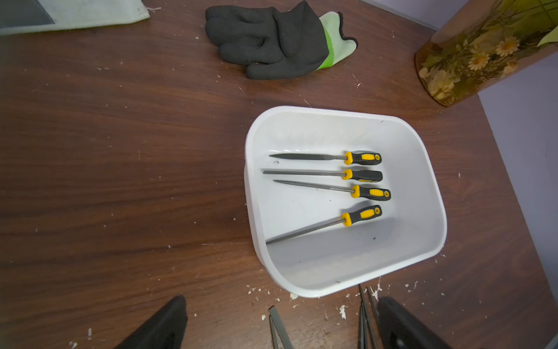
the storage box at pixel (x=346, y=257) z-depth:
0.24 metres
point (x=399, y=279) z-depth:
0.28 metres
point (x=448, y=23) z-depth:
0.39 metres
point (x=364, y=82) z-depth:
0.35 metres
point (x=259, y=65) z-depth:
0.25 metres
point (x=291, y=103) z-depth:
0.28 metres
